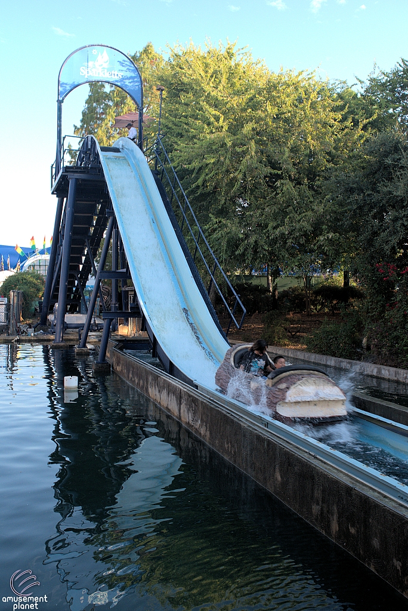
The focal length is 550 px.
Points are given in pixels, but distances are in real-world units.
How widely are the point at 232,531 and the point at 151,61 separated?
151ft

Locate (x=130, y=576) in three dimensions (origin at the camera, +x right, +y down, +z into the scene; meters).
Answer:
(-0.58, 2.15, 4.34)

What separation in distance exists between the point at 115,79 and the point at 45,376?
11669 mm

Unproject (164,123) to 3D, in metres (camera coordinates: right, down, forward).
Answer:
(-1.72, -7.99, 24.06)

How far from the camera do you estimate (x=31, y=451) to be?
7.68m

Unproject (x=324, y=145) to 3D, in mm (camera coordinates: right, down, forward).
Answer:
(4554, -6016, 20625)

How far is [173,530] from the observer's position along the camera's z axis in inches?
205

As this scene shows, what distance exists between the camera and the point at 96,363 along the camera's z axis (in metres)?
15.6

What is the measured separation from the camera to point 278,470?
575 centimetres

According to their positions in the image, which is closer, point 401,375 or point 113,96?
point 401,375

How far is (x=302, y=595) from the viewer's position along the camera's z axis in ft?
13.4

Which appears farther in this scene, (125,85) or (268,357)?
(125,85)

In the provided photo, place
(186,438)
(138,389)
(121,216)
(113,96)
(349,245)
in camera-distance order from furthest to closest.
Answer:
(113,96) → (349,245) → (121,216) → (138,389) → (186,438)

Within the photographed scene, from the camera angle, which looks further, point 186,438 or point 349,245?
point 349,245

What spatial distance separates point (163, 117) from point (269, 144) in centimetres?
625

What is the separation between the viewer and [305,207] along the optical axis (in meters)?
19.7

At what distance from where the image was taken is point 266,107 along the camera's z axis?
834 inches

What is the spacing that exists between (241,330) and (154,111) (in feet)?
39.4

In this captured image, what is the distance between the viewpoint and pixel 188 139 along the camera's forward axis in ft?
71.8

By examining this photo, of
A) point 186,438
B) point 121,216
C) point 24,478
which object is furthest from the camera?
point 121,216

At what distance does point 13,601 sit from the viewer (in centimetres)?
402

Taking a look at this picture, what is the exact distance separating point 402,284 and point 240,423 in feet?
30.2

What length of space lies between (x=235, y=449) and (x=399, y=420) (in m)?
2.62
